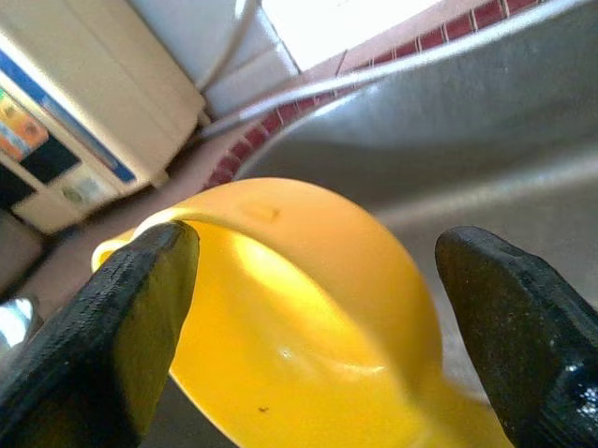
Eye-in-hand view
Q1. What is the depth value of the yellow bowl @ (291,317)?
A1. About 5.9 in from the camera.

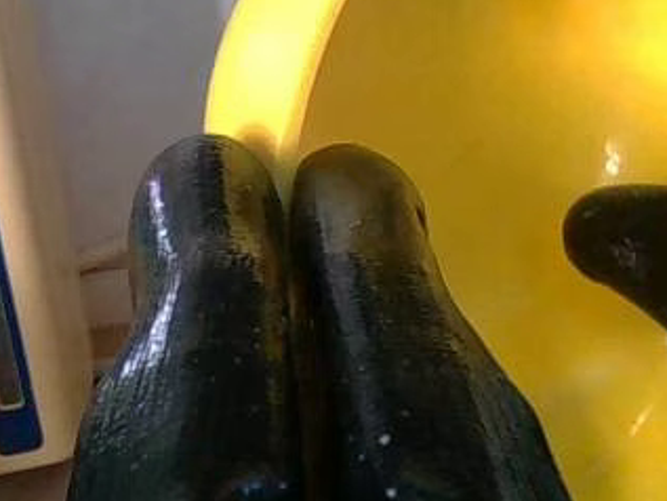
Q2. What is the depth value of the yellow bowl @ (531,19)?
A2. About 7.1 in from the camera.

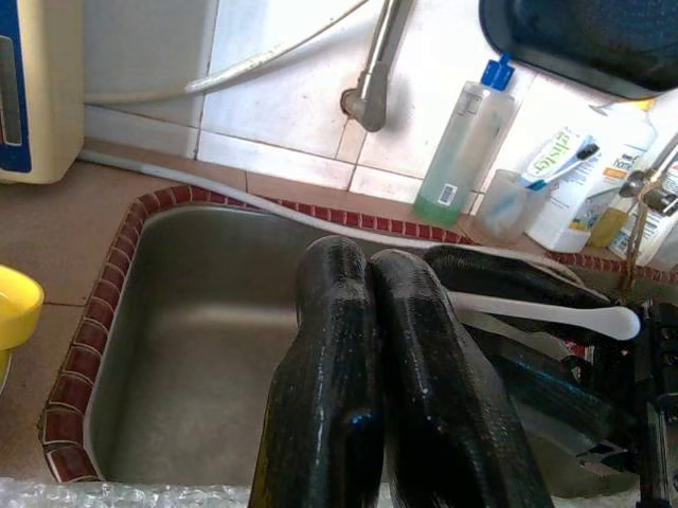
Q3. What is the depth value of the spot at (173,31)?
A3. About 16.6 in from the camera.

